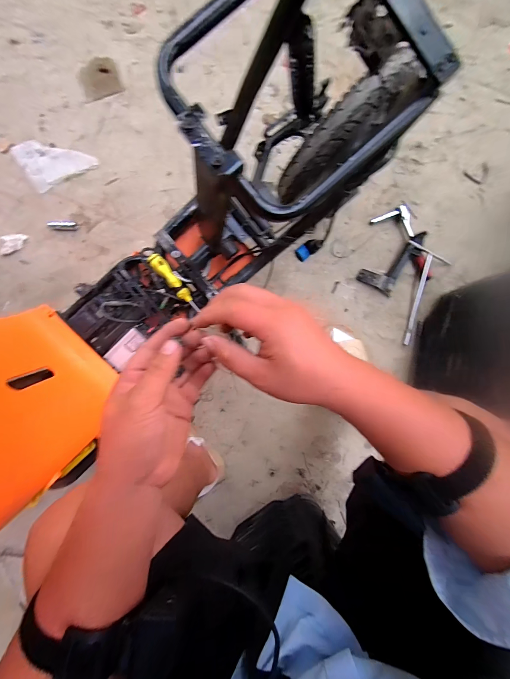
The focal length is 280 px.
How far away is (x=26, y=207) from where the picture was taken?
0.921m

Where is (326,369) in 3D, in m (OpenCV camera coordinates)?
(0.057, 0.024, 0.222)

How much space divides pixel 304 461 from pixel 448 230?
88.6 centimetres

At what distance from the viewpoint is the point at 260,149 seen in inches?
24.77

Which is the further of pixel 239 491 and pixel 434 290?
pixel 434 290

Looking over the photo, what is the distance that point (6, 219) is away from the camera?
2.997 ft

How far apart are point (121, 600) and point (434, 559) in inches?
10.87

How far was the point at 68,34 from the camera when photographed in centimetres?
101.1

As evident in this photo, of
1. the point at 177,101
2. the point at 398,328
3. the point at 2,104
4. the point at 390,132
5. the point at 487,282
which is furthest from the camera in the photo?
the point at 2,104

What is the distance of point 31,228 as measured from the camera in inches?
35.81

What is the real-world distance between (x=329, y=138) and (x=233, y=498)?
35.88 inches

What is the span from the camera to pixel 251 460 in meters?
0.808

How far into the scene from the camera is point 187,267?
24.10 inches

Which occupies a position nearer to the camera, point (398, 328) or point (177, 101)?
point (177, 101)

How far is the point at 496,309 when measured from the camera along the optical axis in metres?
0.688

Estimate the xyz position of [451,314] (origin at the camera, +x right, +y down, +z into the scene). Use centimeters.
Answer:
(54.5, -7.1, 76.5)

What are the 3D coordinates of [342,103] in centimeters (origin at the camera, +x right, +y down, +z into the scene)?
(16.4, -44.2, 51.8)

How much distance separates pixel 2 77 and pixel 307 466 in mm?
1702

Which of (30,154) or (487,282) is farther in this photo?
(30,154)

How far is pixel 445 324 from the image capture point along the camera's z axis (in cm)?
77.4

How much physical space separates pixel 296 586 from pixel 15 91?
65.12 inches

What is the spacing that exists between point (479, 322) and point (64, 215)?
1286 mm

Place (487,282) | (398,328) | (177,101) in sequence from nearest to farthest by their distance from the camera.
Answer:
1. (177,101)
2. (487,282)
3. (398,328)
